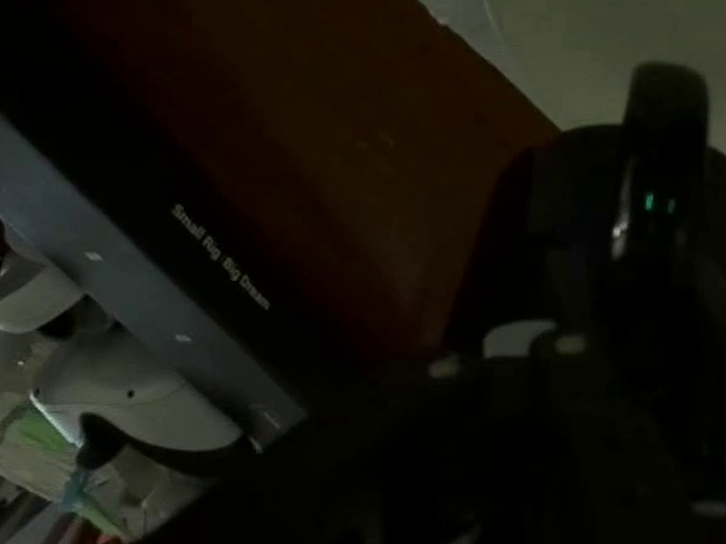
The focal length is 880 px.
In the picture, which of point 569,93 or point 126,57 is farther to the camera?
point 126,57

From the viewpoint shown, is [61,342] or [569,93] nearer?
[569,93]

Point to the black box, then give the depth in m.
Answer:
[94, 245], 0.526 m

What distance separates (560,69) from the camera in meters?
0.35

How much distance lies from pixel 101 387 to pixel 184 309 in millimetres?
158

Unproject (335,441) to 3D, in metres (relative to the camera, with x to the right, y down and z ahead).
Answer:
(-0.003, 0.020, 0.106)

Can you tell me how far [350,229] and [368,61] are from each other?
0.14 meters

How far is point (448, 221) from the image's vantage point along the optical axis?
1.653ft

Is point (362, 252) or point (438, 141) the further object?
point (362, 252)

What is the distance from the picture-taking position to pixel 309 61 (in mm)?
437

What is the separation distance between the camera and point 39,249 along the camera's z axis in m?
0.55

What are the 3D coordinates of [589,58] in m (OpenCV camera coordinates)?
(0.093, -0.088, 0.349)

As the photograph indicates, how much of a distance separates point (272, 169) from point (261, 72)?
0.08 m

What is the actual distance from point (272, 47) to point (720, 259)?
30.1 centimetres

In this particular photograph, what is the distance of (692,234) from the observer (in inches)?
6.29

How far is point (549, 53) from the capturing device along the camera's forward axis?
349mm

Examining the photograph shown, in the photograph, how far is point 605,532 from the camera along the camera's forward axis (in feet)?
0.27

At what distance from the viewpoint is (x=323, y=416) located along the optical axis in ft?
0.37
